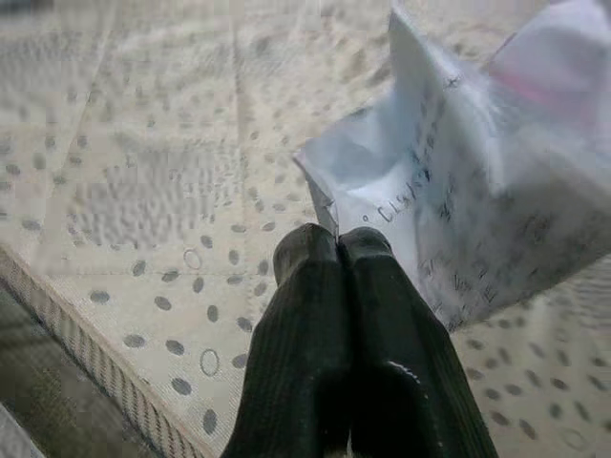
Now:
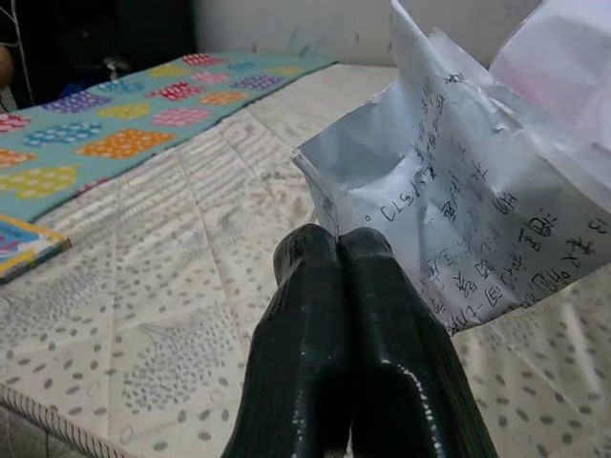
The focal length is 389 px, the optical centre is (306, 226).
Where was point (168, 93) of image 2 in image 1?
out of view
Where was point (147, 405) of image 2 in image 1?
[97, 238]
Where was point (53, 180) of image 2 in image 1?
out of view
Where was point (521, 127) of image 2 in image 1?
moved
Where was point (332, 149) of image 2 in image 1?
moved
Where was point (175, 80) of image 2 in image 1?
out of view
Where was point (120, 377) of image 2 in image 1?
[70, 191]
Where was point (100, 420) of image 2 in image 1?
[29, 237]
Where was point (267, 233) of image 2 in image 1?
[310, 79]
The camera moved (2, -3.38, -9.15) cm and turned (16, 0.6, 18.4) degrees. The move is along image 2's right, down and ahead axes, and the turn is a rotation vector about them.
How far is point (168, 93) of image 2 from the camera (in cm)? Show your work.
Match in image 1: out of view, so can't triangulate
Estimated depth: about 100.0 cm
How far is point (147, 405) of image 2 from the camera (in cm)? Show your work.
Match in image 1: (97, 238)
Lens distortion: small
With the camera's turn undone = (97, 238) rotated by (-16, -0.6, -18.4) degrees = (110, 423)
Shift in x = 110 - 147 = -37 px
Pixels from centre = 110 - 306 = -196 px
Depth = (focal length * move right - pixels from centre * move ahead) / shift = (389 * 2 - (-196) * (-9.15)) / (-37) = (778 - 1793.4) / (-37) = -1015.4 / (-37) = 27.4 cm
